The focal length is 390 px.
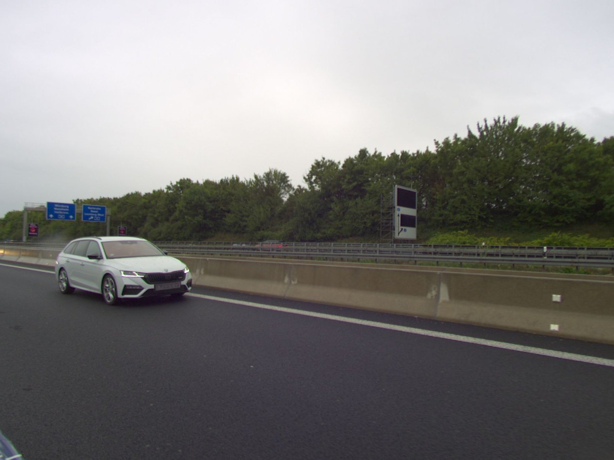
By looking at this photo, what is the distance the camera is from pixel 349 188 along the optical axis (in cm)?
5410

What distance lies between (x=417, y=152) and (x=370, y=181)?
7.31 metres

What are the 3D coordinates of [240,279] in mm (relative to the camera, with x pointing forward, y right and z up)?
(10231, -1739, -1264)

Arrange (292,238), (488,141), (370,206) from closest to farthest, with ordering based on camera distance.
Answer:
(488,141), (370,206), (292,238)

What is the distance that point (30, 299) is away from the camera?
929 centimetres

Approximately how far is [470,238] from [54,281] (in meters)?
41.1

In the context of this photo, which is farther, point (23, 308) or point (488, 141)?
point (488, 141)

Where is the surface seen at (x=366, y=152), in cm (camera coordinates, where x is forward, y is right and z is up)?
(5477, 818, 1044)

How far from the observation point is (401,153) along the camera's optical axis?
5203 cm

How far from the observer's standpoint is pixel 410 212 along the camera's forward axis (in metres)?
45.2

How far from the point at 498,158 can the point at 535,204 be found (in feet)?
22.8

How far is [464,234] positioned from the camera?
4230 centimetres

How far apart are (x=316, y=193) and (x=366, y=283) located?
52498 mm

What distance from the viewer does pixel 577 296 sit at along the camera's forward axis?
573 cm

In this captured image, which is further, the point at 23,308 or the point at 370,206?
the point at 370,206

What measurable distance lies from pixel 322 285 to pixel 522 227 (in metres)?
39.2

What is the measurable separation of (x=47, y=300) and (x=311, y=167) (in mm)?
53355

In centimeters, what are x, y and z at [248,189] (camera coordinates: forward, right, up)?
(7068, -1056, 708)

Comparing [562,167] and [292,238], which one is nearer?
[562,167]

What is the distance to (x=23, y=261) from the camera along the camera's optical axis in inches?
846

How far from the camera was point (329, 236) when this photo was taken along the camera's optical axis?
53.6 metres

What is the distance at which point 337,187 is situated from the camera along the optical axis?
5788 cm

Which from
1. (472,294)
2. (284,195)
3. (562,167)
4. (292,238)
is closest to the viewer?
(472,294)
